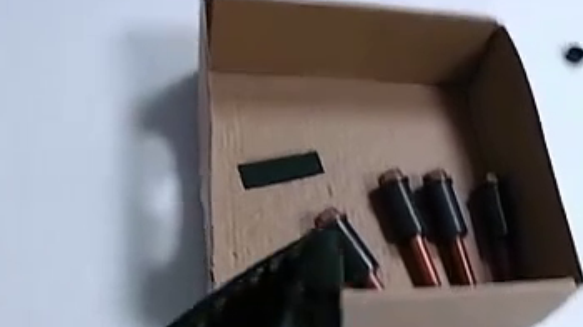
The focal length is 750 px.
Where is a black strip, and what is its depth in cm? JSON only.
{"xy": [282, 171], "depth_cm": 46.6}
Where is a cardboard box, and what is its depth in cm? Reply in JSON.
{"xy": [348, 32], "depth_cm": 48.7}
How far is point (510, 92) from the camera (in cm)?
49.4
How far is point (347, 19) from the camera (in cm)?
47.7
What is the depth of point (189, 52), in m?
0.506
